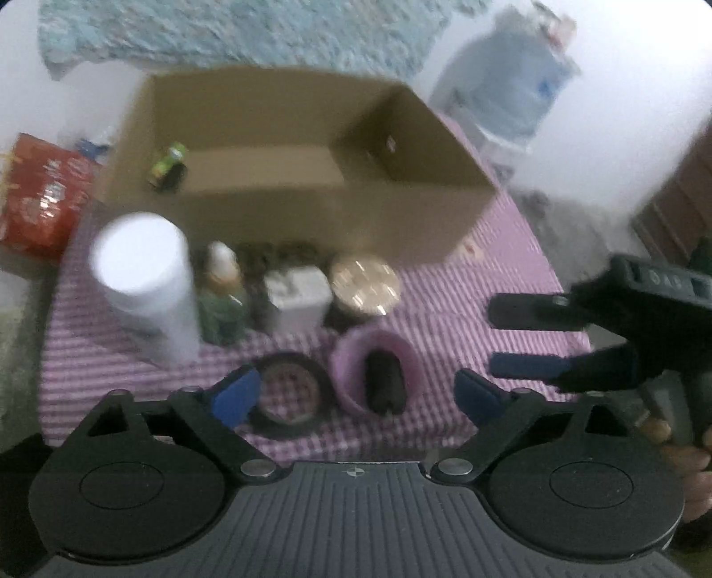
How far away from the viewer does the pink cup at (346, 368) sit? about 23.0 centimetres
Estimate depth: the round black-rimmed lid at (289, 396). about 21.5 centimetres
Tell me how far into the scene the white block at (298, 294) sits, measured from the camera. about 21.2 centimetres
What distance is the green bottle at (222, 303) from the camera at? about 17.7 centimetres
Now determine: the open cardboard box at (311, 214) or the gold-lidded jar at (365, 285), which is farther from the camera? the gold-lidded jar
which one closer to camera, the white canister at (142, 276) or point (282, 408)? the white canister at (142, 276)
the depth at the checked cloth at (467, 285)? about 32.8 centimetres
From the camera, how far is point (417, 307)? about 29.2 centimetres
